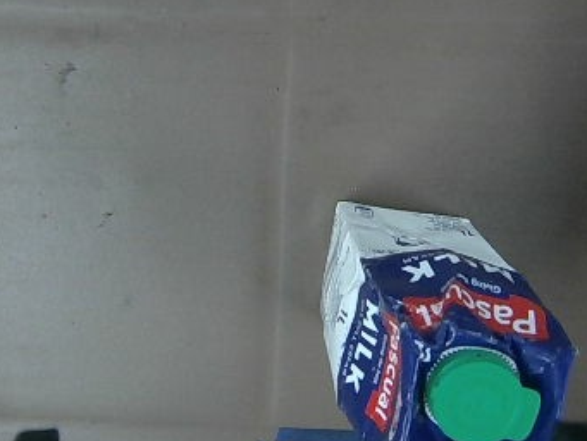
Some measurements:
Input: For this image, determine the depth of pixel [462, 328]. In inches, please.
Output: I'd say 10.9 inches.
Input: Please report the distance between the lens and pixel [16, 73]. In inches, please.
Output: That's 16.8 inches.
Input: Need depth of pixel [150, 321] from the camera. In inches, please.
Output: Maybe 18.2 inches.
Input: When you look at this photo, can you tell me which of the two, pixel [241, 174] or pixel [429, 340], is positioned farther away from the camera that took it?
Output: It would be pixel [241, 174].
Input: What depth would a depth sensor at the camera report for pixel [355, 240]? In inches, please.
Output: Roughly 14.8 inches.
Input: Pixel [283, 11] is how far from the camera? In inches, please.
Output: Roughly 16.7 inches from the viewpoint.
